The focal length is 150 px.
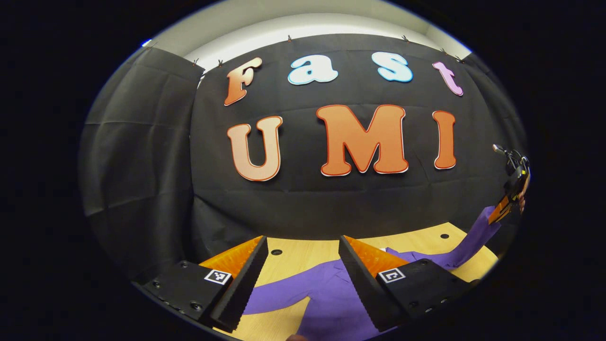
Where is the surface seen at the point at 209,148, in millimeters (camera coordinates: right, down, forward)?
(-566, -170, 777)

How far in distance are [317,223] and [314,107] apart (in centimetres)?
62.4

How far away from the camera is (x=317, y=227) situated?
73.7cm

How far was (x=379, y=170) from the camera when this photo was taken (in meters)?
0.577

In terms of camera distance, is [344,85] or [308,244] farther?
[308,244]

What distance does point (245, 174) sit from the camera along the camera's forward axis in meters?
0.755

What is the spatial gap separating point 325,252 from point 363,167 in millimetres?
481

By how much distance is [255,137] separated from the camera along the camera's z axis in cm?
70.5

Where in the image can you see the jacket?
(326, 293)

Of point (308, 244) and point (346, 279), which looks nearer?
point (346, 279)

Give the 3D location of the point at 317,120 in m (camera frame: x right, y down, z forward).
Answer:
(0.061, -0.257, 0.607)

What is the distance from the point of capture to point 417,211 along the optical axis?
595mm

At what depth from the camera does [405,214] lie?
0.613 meters

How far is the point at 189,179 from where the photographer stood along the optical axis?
0.769m

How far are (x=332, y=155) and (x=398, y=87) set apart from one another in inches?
19.41

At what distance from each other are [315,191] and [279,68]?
2.515 feet

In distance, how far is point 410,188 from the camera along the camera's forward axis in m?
0.576

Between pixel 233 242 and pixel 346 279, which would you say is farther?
pixel 233 242

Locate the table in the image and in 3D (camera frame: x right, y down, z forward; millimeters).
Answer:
[303,253], at (1, 437, 638)
